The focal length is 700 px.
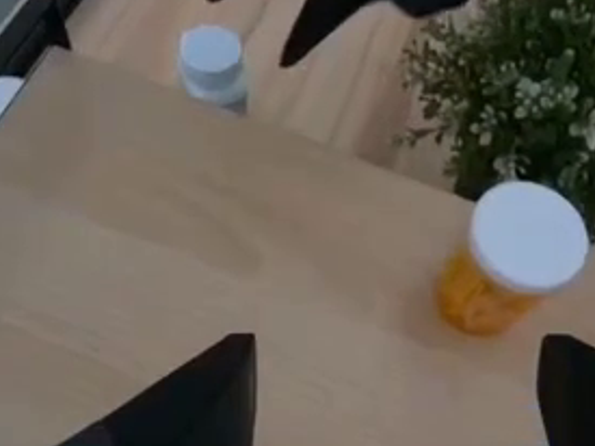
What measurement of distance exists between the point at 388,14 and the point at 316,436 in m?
0.409

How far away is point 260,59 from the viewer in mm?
554

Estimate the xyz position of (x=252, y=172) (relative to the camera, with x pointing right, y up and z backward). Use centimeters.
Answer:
(-2.1, 2.4, -33.9)

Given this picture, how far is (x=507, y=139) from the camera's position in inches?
14.06

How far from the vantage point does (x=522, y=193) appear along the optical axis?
0.869 feet

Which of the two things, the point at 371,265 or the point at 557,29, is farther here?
the point at 557,29

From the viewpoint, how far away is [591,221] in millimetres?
363

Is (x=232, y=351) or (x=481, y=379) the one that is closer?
(x=232, y=351)

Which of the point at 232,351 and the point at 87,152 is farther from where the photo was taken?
the point at 87,152

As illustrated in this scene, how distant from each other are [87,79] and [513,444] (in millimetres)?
263

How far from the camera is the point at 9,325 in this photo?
0.293 metres

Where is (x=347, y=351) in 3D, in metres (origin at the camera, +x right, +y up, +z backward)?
(0.022, -0.056, -0.301)

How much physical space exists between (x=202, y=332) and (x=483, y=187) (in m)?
0.172

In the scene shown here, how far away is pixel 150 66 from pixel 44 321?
0.954 ft

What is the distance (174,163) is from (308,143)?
0.215 feet

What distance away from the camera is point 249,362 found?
0.317 feet

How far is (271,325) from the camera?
0.996ft

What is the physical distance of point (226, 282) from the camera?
0.311m

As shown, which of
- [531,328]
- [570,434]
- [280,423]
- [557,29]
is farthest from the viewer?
[557,29]

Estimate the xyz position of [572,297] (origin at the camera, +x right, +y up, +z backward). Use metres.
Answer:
(0.131, -0.036, -0.324)

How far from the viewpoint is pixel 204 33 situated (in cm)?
45.5

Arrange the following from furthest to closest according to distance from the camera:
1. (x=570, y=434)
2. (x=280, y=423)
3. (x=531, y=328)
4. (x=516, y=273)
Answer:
(x=531, y=328), (x=280, y=423), (x=516, y=273), (x=570, y=434)

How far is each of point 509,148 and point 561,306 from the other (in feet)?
0.288
